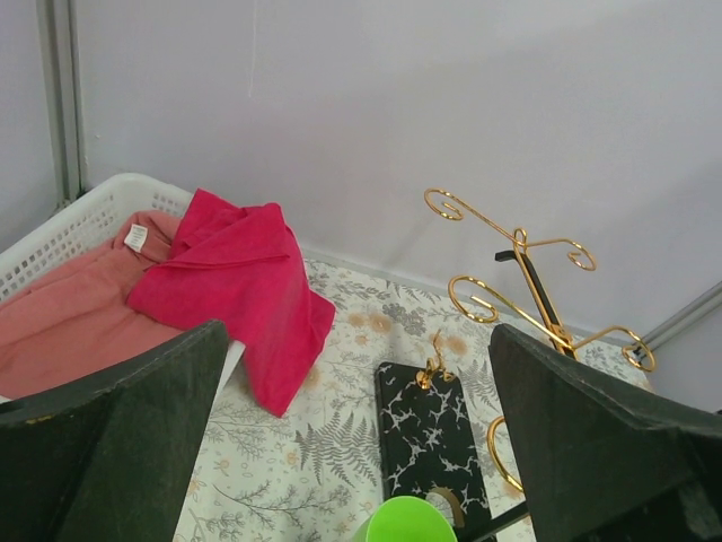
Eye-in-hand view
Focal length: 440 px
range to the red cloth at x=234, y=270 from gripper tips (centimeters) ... 43.2
